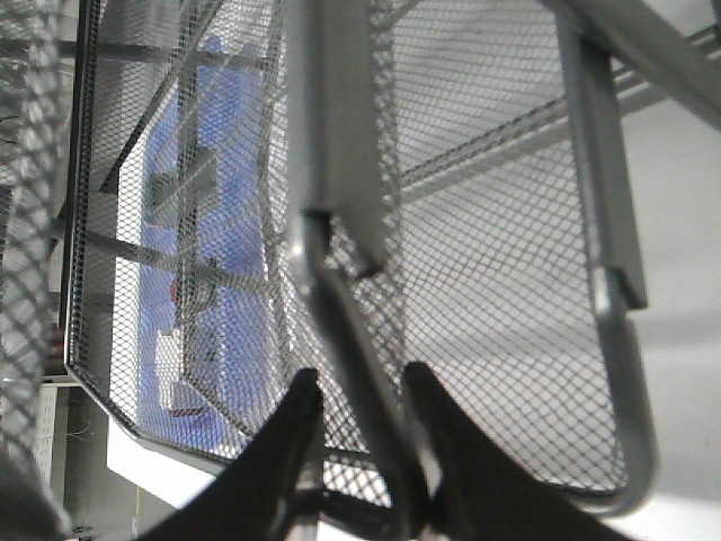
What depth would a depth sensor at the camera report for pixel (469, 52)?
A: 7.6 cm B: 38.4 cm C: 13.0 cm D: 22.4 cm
D: 22.4 cm

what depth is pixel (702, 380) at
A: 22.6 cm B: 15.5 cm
B: 15.5 cm

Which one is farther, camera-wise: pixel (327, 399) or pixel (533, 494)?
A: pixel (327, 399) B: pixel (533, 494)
A: pixel (327, 399)

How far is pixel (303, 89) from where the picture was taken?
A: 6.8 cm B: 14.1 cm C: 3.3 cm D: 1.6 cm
A: 6.8 cm

